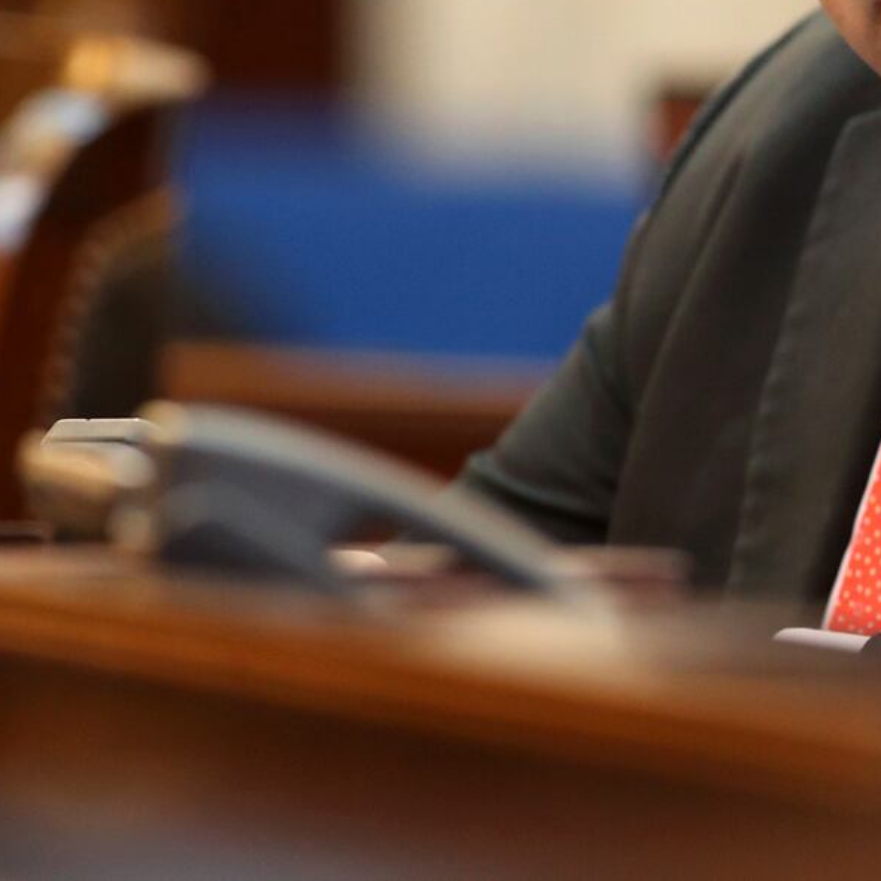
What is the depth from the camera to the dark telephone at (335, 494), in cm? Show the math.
Edges: (29, 486), (581, 568)
Physical size across the view ≈ 17.4 cm
Size in pixels = √((581 − 29)² + (568 − 486)²) = 558 px
Focal length ≈ 14160 px
Depth = focal length × physical size / size in pixels = 14160 × 17.4 / 558 = 441.5 cm
